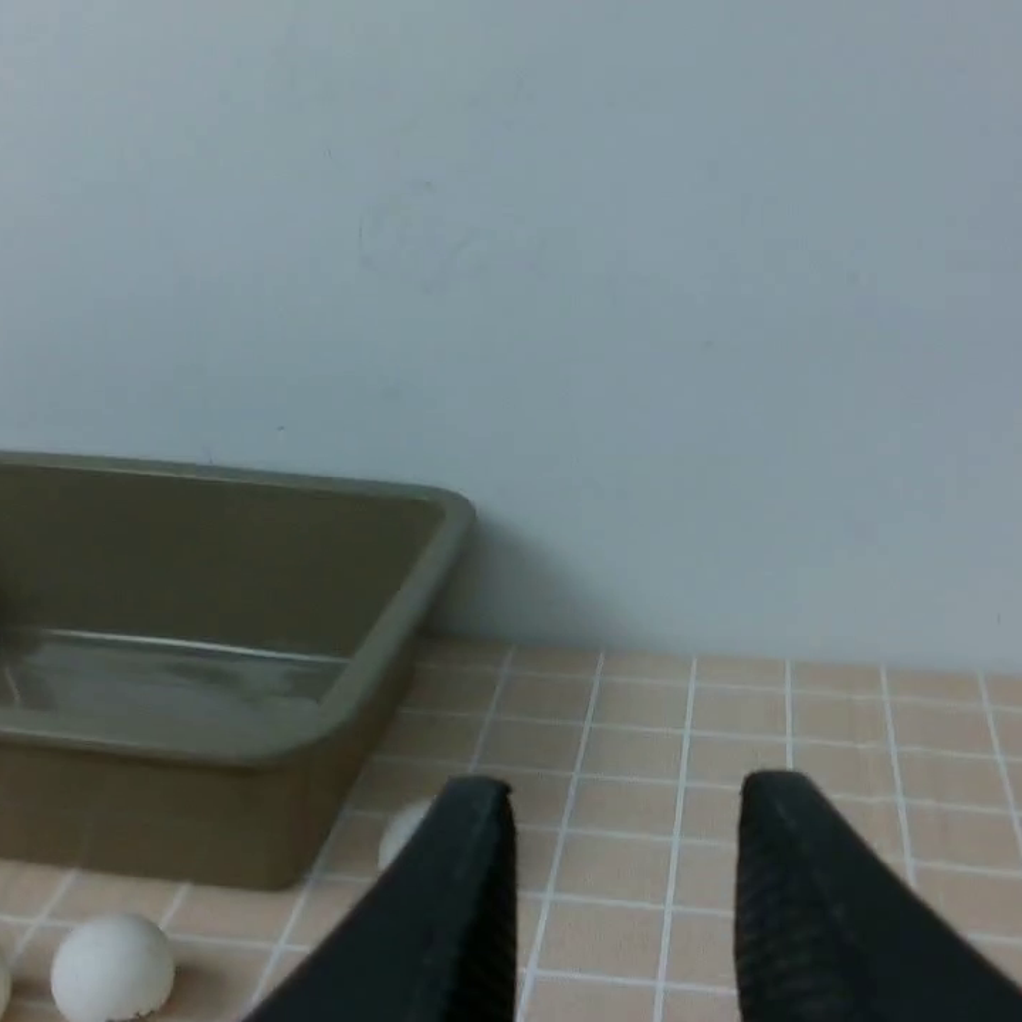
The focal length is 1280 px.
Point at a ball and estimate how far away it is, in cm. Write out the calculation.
Pixel: (114, 955)
Endpoints: (53, 967), (173, 967)
Apparent size = 173 - 53 = 120 px
Actual size ~ 3.9 cm
Distance from the camera = focal length * actual size / apparent size = 1280 * 3.9 / 120 = 41.6 cm
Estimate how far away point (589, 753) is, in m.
0.596
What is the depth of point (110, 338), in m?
0.639
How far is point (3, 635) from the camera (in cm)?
67.7
